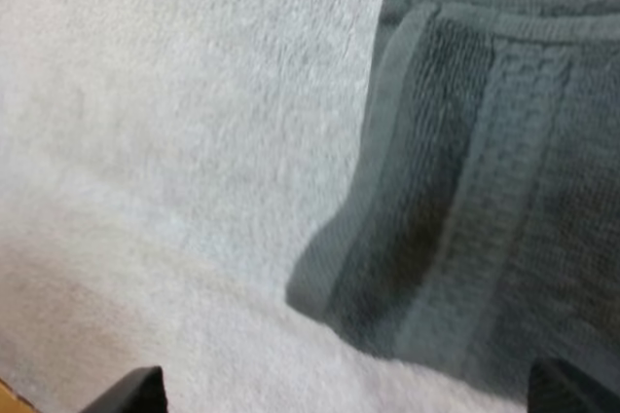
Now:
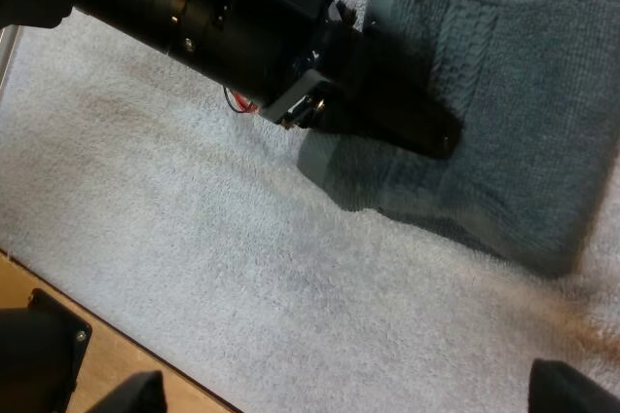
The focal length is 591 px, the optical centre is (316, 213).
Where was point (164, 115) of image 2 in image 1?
[151, 233]
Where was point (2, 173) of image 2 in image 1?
out of view
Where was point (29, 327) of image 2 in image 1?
out of view
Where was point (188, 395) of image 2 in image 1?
out of view
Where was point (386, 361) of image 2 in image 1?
out of view
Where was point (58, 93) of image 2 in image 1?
[34, 208]
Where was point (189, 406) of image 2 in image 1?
out of view
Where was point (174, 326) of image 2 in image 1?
out of view
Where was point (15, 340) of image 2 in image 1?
out of view
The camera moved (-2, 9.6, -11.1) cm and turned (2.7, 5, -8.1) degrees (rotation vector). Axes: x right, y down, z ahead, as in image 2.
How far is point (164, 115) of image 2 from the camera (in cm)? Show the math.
Same point in image 1: (151, 233)
Lens distortion: small
With the camera's turn undone = (151, 233) rotated by (-2.7, -5, 8.1) degrees = (90, 234)
Disparity in y = 234 − 115 = 119 px
Pixels from centre = 234 − 213 = 21 px
Depth = (focal length × move down − pixels from centre × move ahead) ÷ disparity = (591 × 9.6 − 21 × (-11.1)) ÷ 119 = (5673.6 − (-233.1)) ÷ 119 = 5906.7 ÷ 119 = 49.6 cm
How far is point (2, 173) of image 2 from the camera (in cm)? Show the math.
Same point in image 1: out of view, so can't triangulate
Estimated depth ≈ 60.0 cm
